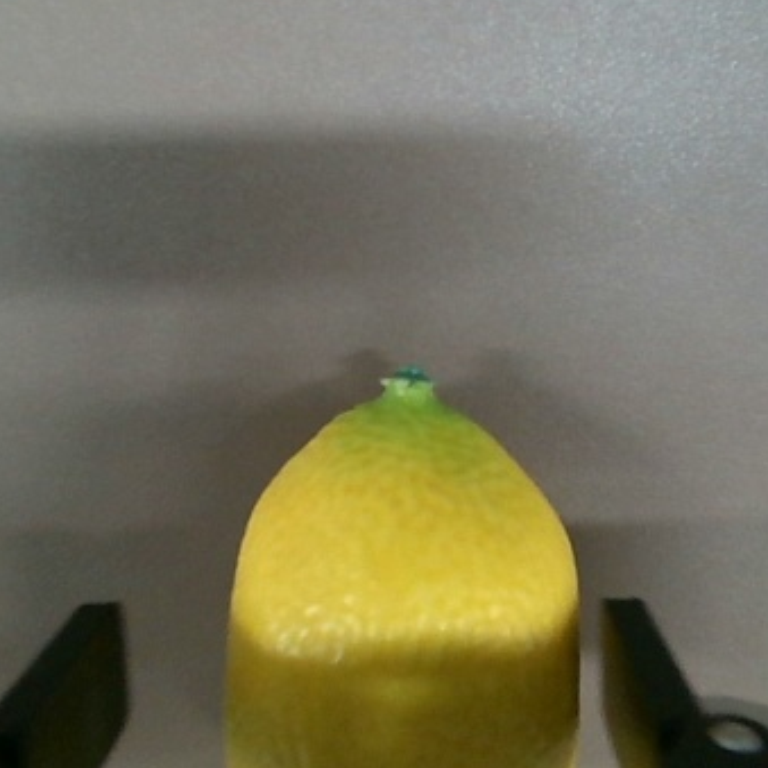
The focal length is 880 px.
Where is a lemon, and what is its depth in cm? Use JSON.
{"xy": [404, 642], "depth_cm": 11.9}
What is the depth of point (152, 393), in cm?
17.1
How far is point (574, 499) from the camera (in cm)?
17.3
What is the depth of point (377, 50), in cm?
15.9
